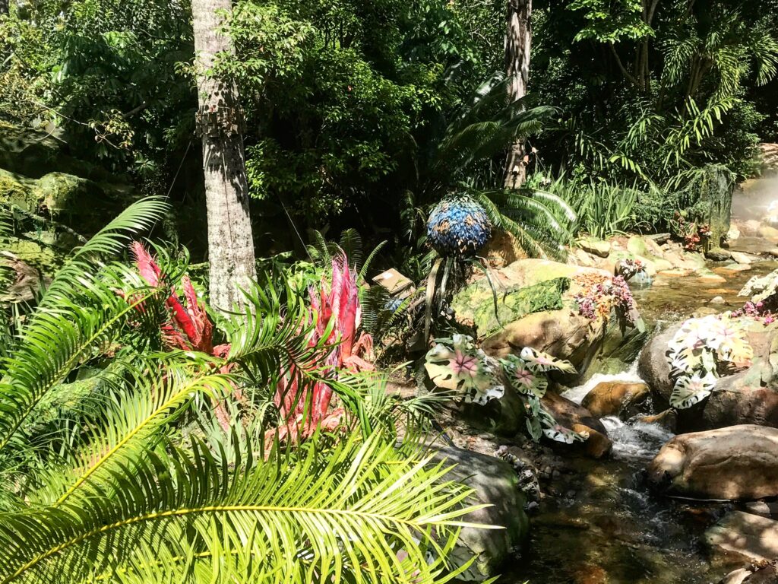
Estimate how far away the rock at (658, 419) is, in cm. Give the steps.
Edges: (638, 416), (676, 427)
True size ≈ 35.3 cm
Size in the image = sqrt((676 - 638)^2 + (427 - 416)^2) = 40 px
Focal length ≈ 650 px
Depth = focal length * true size / size in the image = 650 * 35.3 / 40 = 573.6 cm
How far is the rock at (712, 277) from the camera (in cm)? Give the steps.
Edges: (698, 275), (725, 280)
True size ≈ 38.4 cm
Size in the image = sqrt((725 - 698)^2 + (280 - 275)^2) = 27 px
Depth = focal length * true size / size in the image = 650 * 38.4 / 27 = 924.4 cm
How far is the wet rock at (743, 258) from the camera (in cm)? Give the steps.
Edges: (731, 256), (753, 260)
True size ≈ 34.8 cm
Size in the image = sqrt((753 - 731)^2 + (260 - 256)^2) = 22 px
Depth = focal length * true size / size in the image = 650 * 34.8 / 22 = 1028.2 cm
